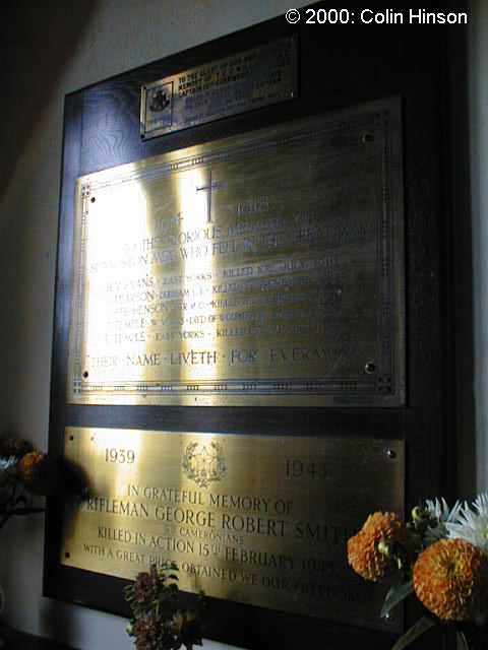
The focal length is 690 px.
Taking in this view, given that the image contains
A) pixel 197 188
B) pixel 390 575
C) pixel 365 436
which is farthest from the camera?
pixel 197 188

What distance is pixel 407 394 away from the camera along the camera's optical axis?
131 centimetres

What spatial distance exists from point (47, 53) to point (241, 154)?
37.2 inches

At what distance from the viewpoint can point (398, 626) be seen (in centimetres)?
127

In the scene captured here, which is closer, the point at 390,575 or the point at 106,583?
the point at 390,575

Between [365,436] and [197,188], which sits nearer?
[365,436]

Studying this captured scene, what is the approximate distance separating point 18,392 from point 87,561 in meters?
0.56

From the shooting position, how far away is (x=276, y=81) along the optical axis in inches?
61.9

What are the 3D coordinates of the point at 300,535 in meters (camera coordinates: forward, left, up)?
(1.42, -0.12, -0.43)

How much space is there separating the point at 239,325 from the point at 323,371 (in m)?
0.24

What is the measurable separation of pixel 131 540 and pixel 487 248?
1.06 meters

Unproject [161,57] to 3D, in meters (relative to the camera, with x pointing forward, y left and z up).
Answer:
(1.86, 0.22, 0.72)

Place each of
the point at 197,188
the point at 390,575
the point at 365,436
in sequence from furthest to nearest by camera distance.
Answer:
the point at 197,188
the point at 365,436
the point at 390,575

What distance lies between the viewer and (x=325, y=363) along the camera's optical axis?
1425mm

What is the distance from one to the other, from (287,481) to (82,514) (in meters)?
0.64

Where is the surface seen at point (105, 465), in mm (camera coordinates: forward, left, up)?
(1768, 355, -360)

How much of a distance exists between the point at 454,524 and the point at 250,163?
0.93m

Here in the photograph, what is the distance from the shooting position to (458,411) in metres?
1.29

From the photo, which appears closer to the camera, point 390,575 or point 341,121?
point 390,575

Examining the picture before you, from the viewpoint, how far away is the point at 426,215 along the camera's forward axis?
132cm

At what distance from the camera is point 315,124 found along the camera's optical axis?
150 cm

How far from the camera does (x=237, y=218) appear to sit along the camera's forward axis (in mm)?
1595

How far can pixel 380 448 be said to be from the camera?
133 cm
